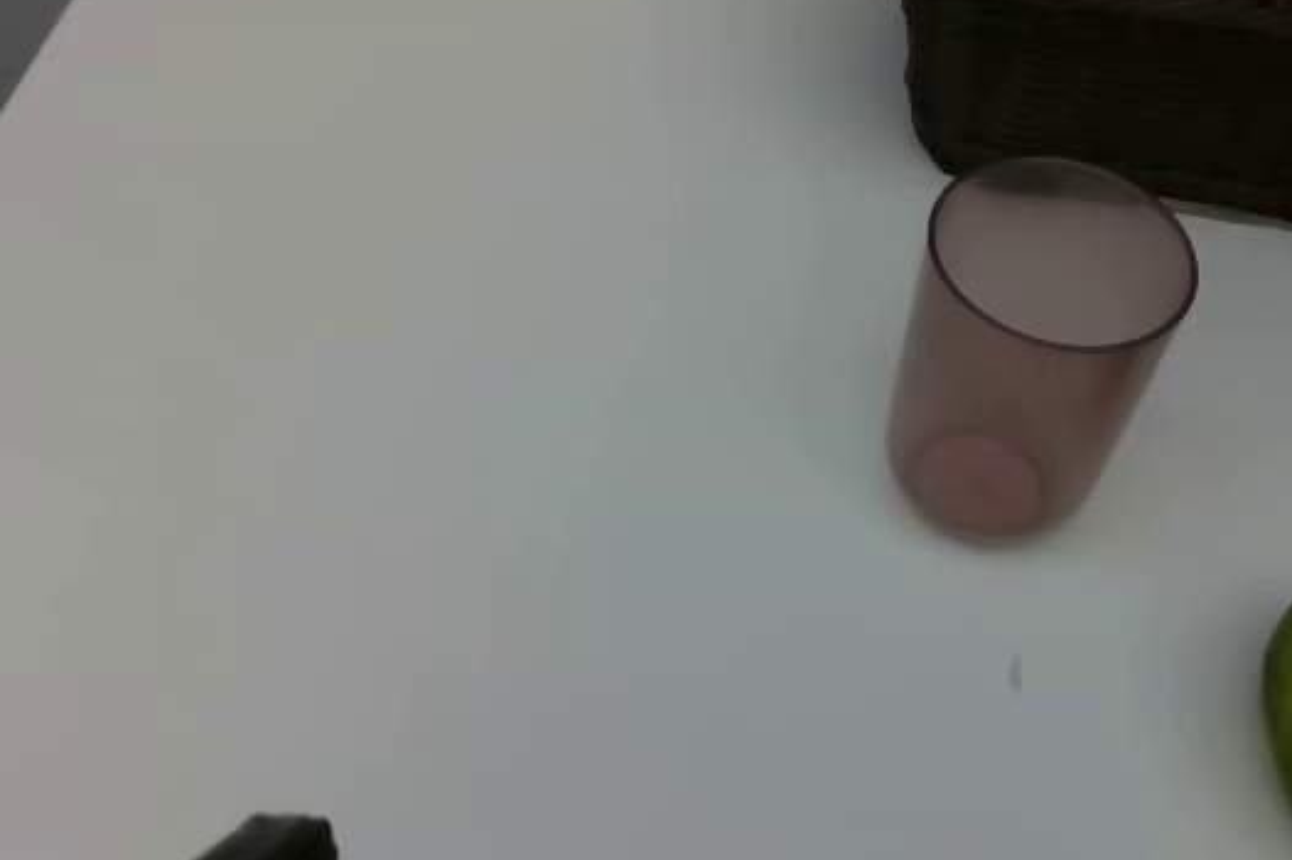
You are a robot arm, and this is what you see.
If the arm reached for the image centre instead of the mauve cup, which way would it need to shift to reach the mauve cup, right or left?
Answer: right
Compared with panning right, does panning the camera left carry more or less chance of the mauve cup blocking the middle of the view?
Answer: less
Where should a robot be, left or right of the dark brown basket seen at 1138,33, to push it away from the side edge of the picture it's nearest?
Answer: right
